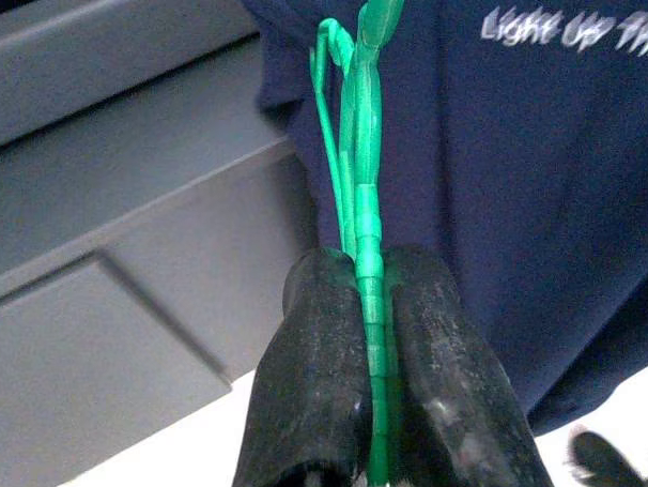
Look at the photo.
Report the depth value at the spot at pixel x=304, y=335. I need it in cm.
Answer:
About 6.3 centimetres.
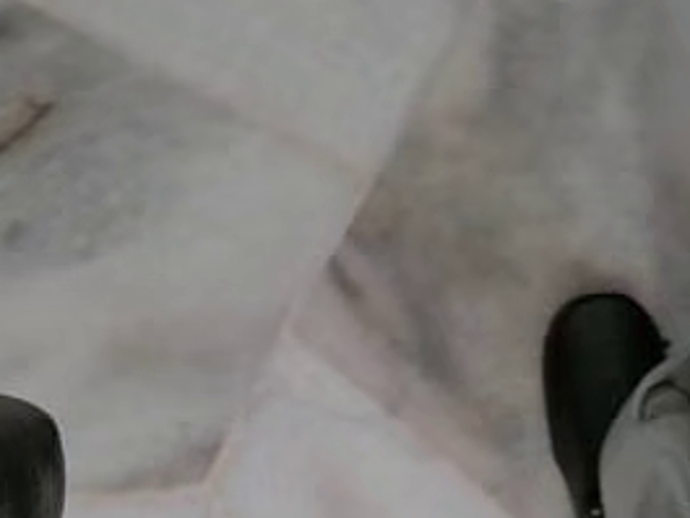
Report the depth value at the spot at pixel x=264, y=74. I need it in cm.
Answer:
About 61.6 centimetres.
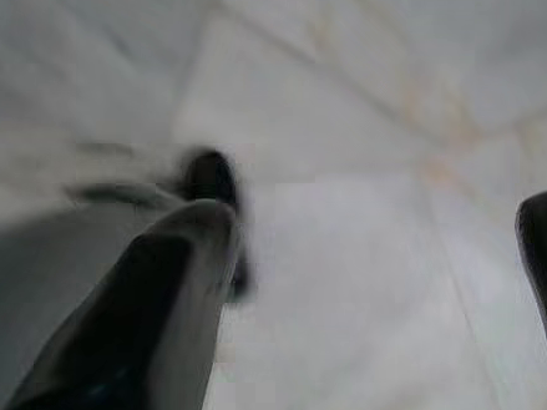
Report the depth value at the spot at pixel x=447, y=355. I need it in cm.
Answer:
About 68.1 centimetres.
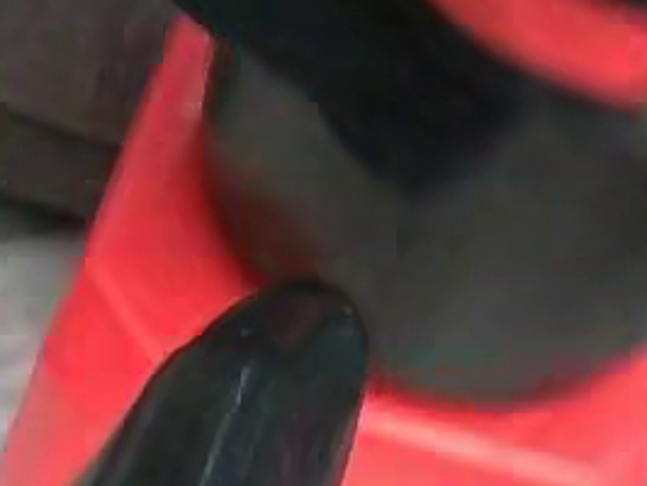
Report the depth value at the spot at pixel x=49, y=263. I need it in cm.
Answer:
About 91.7 centimetres.
